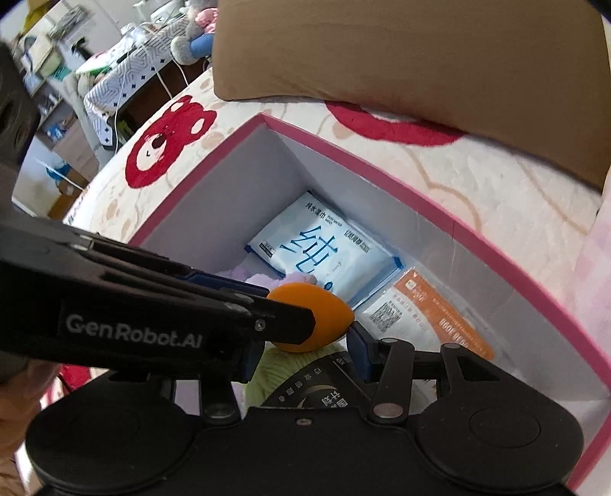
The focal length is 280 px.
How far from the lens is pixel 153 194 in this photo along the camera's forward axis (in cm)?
40.9

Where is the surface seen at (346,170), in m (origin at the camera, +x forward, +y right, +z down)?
(0.158, 0.025, -0.055)

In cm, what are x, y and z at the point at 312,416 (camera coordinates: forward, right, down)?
(5.6, 0.2, 3.3)

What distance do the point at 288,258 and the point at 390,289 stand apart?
89 mm

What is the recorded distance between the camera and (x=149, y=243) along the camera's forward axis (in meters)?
0.209

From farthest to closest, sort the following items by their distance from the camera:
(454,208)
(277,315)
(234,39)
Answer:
(234,39) → (454,208) → (277,315)

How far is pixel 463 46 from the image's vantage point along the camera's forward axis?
0.462 feet

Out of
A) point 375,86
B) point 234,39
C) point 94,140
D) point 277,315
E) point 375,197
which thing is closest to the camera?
point 277,315

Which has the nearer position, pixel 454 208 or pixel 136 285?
pixel 136 285

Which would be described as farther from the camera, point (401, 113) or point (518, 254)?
point (401, 113)

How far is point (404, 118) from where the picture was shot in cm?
26.0

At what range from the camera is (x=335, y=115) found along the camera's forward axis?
12.02 inches

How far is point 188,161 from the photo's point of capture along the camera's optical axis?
0.406 m

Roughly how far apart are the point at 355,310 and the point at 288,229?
9.8cm

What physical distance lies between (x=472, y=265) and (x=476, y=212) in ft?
0.348

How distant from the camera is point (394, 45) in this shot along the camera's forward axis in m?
0.184

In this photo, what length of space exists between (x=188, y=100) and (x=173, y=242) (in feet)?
1.548

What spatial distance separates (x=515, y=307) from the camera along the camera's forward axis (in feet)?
0.322

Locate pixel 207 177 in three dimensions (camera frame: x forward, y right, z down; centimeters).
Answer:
(20.7, -7.5, -6.8)

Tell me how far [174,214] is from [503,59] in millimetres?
281

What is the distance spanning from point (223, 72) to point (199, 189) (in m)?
0.317

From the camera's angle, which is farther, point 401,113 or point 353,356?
point 401,113

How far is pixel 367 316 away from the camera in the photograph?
0.178m
